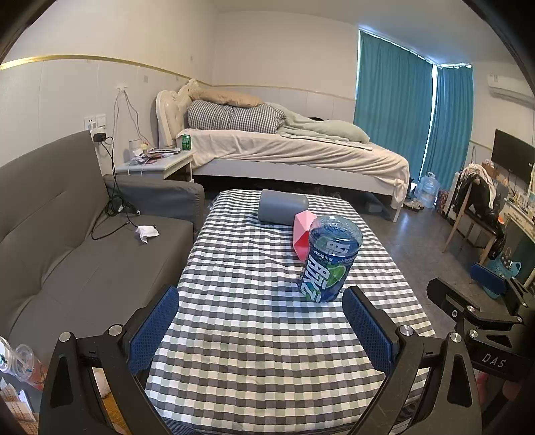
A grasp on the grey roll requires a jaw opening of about 91 millimetres.
